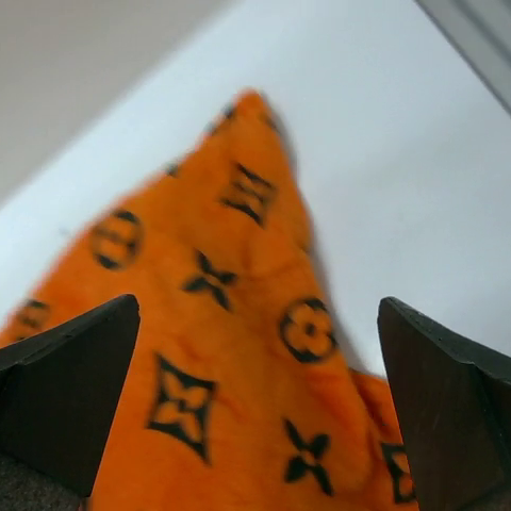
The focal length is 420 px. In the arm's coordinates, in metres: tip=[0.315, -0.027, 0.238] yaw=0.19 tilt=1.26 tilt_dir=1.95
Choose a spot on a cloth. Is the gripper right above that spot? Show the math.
Cloth: pixel (245, 412)
Where the gripper would land: (407, 354)
Error right in the picture ≈ -0.092 m
Error up in the picture ≈ -0.041 m
Picture right, in the arm's axes = (cos(yaw), sin(yaw)) = (cos(0.19), sin(0.19)) = (0.982, 0.189)
Picture up, in the arm's axes = (-sin(yaw), cos(yaw)) = (-0.189, 0.982)
Move = error right × picture right + error up × picture up = -0.092 × (0.982, 0.189) + (-0.041) × (-0.189, 0.982) = (-0.083, -0.058) m
Target = tip + move = (0.315, -0.027) + (-0.083, -0.058) = (0.232, -0.085) m
Distance to move = √((-0.083)² + (-0.058)²) = 0.101 m
Lined up (within 0.02 m)? 0.101 ≥ 0.02, so no
